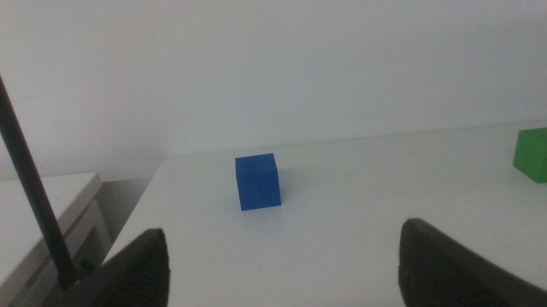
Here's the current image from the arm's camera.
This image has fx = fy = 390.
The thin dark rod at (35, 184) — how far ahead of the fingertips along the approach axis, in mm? approximately 287 mm
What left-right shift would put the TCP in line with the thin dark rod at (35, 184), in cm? 26.5 cm left
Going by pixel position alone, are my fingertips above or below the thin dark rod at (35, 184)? below
